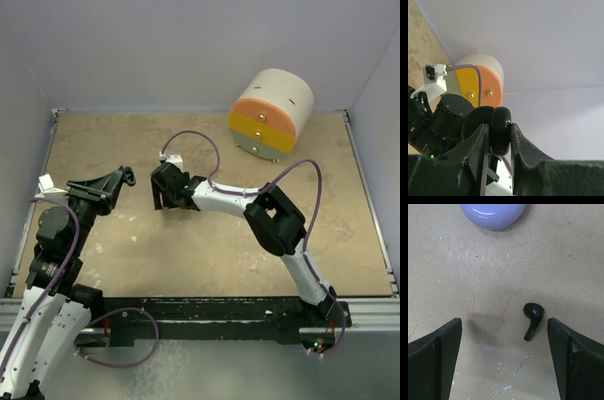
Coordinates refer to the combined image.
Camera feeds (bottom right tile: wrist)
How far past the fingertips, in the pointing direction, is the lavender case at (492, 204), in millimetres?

Roughly 45 millimetres.

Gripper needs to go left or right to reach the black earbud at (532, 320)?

From what I can see, right.

